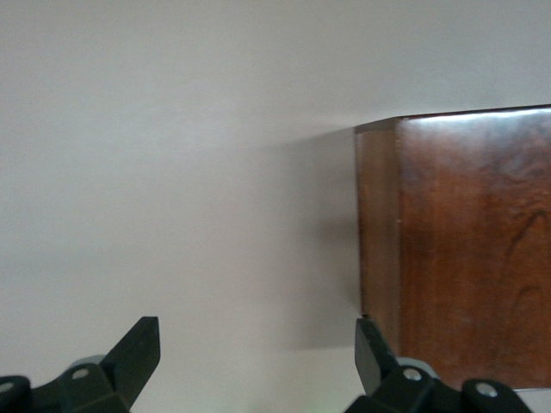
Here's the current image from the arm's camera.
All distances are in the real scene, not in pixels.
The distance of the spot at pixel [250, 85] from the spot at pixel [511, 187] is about 394 millimetres.
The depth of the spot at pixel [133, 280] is 609 millimetres.
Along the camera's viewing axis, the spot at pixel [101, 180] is 574 millimetres out.
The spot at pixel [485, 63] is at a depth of 536 millimetres.
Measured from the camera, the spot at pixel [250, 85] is 544 millimetres away.
